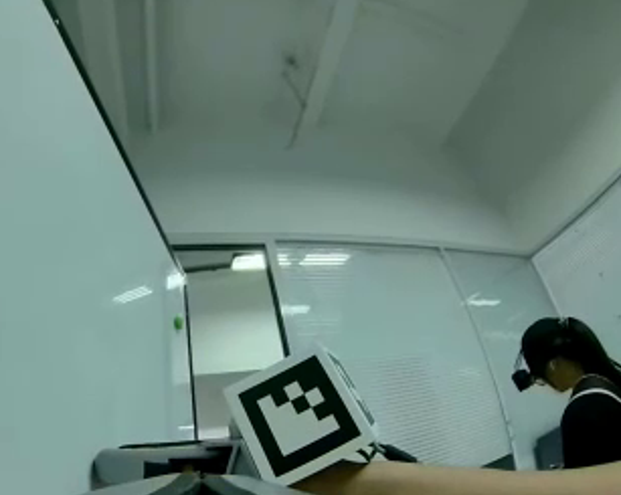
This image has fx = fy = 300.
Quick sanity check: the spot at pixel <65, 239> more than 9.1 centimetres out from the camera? Yes
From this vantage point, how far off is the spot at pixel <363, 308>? Approx. 169.6 centimetres
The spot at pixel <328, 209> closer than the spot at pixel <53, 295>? No
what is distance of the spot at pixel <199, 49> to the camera Approx. 192.1 centimetres
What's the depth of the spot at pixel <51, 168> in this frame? Approx. 19.0 centimetres
